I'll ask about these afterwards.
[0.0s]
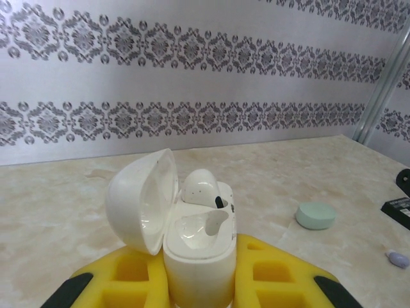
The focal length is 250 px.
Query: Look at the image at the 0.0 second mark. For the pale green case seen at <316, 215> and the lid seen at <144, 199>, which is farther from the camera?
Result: The pale green case.
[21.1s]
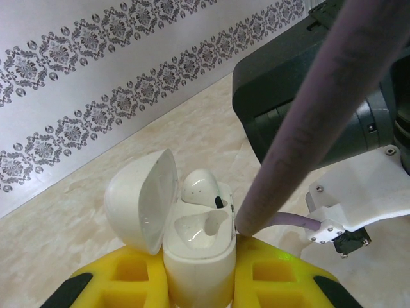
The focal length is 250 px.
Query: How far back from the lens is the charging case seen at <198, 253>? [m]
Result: 0.062 meters.
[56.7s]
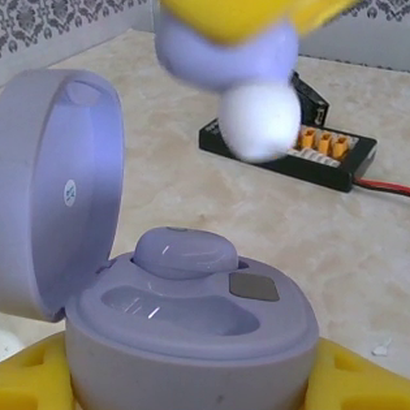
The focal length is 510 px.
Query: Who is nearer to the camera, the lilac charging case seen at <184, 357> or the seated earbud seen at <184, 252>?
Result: The lilac charging case.
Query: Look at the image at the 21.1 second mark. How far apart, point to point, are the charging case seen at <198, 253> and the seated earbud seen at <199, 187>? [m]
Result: 0.027 meters.
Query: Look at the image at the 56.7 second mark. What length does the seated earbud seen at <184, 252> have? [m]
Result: 0.020 meters.
